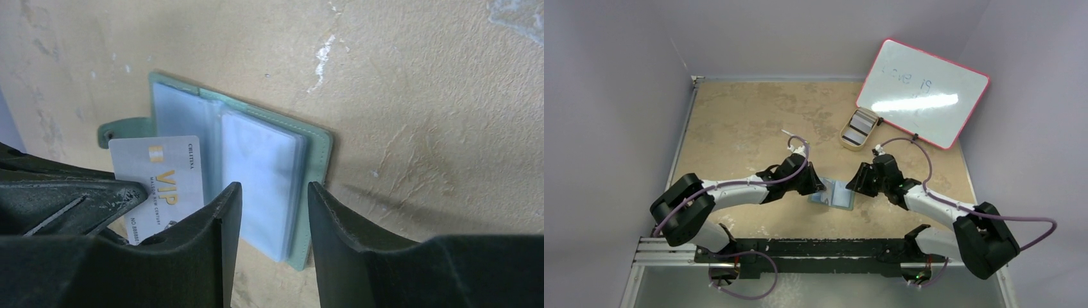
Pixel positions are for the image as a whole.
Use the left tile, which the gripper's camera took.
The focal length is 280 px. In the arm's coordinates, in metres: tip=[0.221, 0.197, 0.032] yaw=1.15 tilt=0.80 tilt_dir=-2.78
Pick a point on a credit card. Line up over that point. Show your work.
Credit card: pixel (160, 183)
Spot straight below the gripper: (287, 179)
Error right in the image ≈ -0.081 m
Error up in the image ≈ -0.014 m
Image right, in the arm's axes = (cos(yaw), sin(yaw)) = (cos(1.15), sin(1.15)) = (0.408, 0.913)
Image up, in the arm's axes = (-sin(yaw), cos(yaw)) = (-0.913, 0.408)
Move = error right * image right + error up * image up = -0.081 * (0.408, 0.913) + (-0.014) * (-0.913, 0.408) = (-0.020, -0.080) m
New position = tip + move = (0.221, 0.197) + (-0.020, -0.080) = (0.201, 0.117) m
Distance to move = sqrt((-0.020)^2 + (-0.080)^2) = 0.082 m
Lined up before moving (within 0.02 m)? 0.082 >= 0.02, so no
